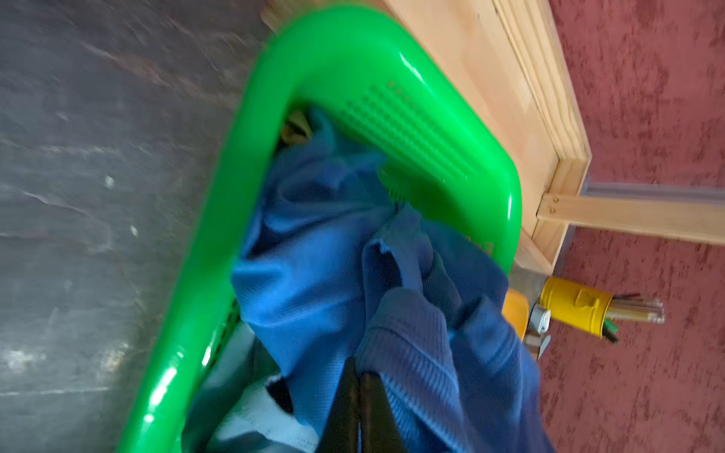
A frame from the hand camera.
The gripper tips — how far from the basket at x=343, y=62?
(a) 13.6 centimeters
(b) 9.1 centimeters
(a)

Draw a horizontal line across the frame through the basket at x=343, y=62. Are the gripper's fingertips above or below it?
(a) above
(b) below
(b)

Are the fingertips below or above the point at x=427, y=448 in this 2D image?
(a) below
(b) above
(b)

